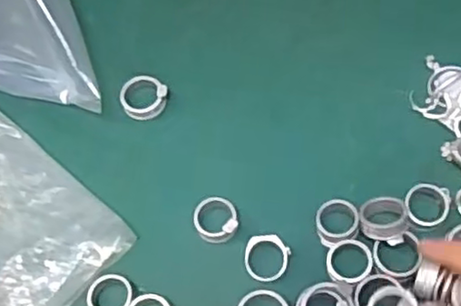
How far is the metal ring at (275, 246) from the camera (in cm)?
34.2
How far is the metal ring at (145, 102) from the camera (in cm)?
38.8
